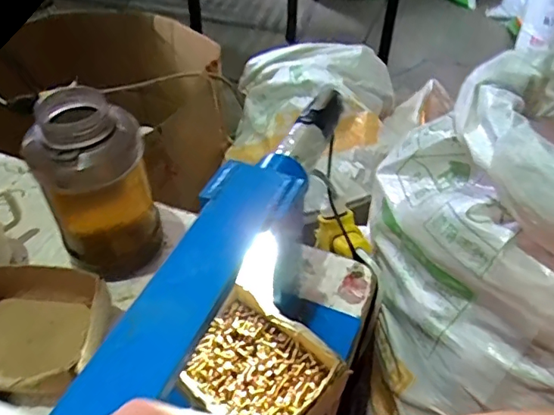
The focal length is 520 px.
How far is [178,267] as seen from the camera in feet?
1.176

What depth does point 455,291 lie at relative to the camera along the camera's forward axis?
1.655 feet

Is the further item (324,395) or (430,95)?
(430,95)

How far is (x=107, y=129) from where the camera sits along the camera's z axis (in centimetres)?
48.0

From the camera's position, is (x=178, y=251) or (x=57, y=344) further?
(x=57, y=344)

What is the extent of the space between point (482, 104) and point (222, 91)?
73.9 centimetres

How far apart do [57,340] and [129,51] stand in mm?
932

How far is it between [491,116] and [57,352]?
46.2 centimetres

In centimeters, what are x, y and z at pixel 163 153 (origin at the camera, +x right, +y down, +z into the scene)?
(-21.0, -10.0, 95.7)

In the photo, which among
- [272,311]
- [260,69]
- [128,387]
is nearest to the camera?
[128,387]

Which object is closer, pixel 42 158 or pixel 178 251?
pixel 178 251

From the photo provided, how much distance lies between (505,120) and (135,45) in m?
1.040

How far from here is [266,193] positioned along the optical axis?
1.358ft

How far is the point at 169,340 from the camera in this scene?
32.0 centimetres

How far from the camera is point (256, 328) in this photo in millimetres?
475

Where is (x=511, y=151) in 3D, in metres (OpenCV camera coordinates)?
(0.190, -0.045, 0.421)

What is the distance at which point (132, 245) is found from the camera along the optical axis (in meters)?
0.568

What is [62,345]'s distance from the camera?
0.506 m

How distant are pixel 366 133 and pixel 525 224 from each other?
658 mm

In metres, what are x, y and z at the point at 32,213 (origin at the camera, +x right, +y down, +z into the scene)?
(-0.289, 0.008, 0.615)

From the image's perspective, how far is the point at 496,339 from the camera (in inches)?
18.89

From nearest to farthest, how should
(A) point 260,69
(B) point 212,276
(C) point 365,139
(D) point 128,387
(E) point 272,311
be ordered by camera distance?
(D) point 128,387 → (B) point 212,276 → (E) point 272,311 → (C) point 365,139 → (A) point 260,69

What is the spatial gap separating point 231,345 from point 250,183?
154mm
